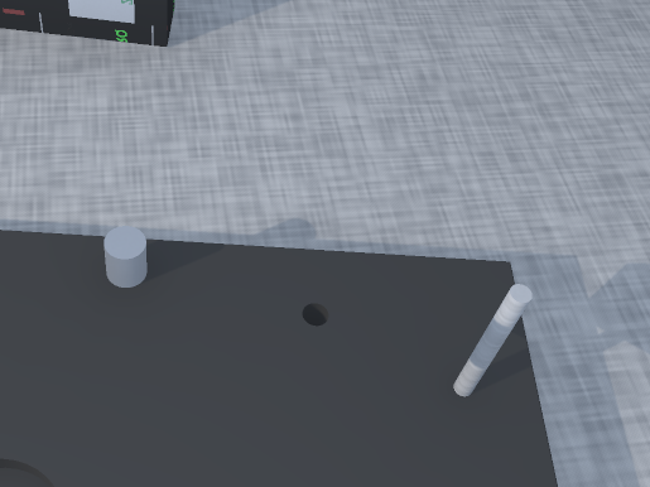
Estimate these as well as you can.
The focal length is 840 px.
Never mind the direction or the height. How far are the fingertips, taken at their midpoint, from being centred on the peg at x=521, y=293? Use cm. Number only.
7.0

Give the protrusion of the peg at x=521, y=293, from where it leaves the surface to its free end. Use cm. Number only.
4.2

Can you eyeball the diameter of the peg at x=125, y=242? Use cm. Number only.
1.0

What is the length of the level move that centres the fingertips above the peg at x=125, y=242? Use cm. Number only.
8.1

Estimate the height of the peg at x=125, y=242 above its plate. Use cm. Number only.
1.3

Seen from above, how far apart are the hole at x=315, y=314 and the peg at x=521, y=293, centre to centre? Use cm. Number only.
4.1

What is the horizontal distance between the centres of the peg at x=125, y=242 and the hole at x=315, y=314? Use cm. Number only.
5.0

